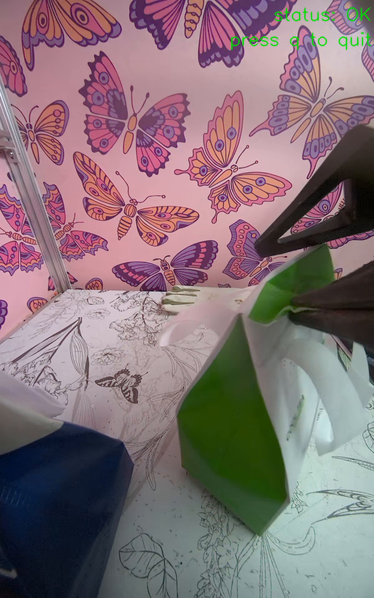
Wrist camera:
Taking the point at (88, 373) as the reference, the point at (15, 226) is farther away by 13.1 cm.
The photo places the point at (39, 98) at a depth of 46.1 cm.
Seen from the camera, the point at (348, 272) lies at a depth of 6.3 cm.
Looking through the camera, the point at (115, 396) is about 35.7 cm away.
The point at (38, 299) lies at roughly 60.7 cm from the camera.
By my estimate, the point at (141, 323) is 52.7 cm from the camera.
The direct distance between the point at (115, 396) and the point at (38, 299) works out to 41.7 cm.
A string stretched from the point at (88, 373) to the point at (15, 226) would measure 42.4 cm.
